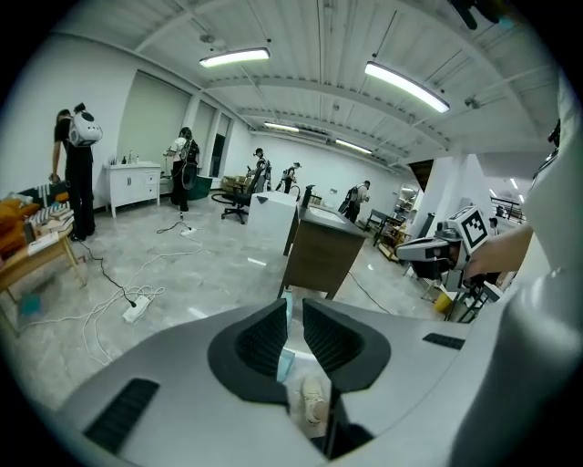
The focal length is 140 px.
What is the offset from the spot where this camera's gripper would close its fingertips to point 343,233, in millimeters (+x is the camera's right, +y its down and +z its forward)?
(321, -52, 756)

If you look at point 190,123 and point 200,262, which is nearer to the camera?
point 200,262

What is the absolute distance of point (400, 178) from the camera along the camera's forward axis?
457.1 cm

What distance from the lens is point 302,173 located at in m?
5.15

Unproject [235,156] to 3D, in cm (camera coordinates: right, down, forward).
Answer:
(-215.8, -285.6, 454.4)

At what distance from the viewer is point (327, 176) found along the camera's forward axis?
507.0 cm

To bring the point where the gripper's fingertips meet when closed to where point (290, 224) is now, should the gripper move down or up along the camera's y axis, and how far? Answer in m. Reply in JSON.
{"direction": "up", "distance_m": 0.176}

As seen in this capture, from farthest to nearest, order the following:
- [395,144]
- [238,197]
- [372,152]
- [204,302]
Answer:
[372,152]
[395,144]
[238,197]
[204,302]

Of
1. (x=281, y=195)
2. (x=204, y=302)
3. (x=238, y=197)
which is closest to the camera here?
(x=204, y=302)

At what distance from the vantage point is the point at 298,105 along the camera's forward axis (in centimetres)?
281.8

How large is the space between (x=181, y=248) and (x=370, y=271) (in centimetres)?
259.7

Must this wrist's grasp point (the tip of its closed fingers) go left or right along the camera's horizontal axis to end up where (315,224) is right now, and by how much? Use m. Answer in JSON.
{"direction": "right", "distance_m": 0.132}

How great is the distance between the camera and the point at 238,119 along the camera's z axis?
3.80m

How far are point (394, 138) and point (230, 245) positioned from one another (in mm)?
4442

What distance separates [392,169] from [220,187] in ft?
21.11

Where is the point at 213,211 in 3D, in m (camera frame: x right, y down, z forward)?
(-1.603, -0.437, 2.533)

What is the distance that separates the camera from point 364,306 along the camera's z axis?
4.064ft

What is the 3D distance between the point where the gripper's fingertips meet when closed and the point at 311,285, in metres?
1.00

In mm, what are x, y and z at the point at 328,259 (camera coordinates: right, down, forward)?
(247, 188, 945)

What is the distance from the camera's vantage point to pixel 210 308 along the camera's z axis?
828mm

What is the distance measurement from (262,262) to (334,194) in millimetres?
4605

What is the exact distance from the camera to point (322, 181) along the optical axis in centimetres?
514.7

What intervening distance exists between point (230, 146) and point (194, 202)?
269.7 cm

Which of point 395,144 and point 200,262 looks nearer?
point 200,262

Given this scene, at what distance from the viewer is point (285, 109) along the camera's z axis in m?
3.17

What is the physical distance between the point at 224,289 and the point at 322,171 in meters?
5.21
